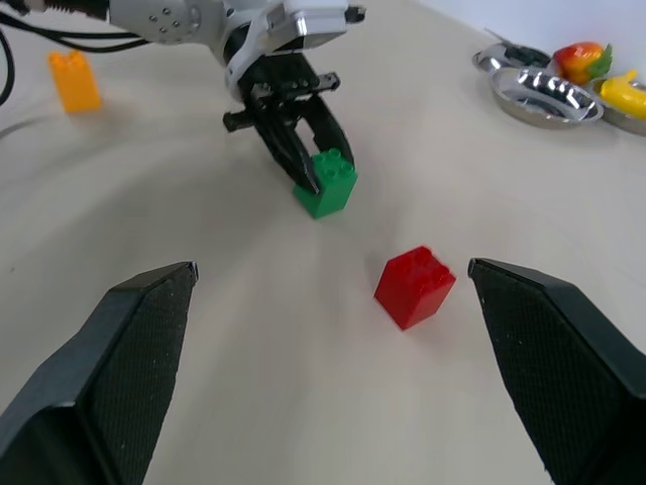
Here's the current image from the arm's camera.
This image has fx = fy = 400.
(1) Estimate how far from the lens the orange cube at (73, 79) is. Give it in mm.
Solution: 331 mm
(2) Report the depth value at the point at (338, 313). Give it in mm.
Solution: 257 mm
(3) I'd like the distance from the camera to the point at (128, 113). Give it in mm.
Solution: 376 mm
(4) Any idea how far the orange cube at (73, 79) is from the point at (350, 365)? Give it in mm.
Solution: 322 mm
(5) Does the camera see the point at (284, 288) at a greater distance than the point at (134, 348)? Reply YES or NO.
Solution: YES
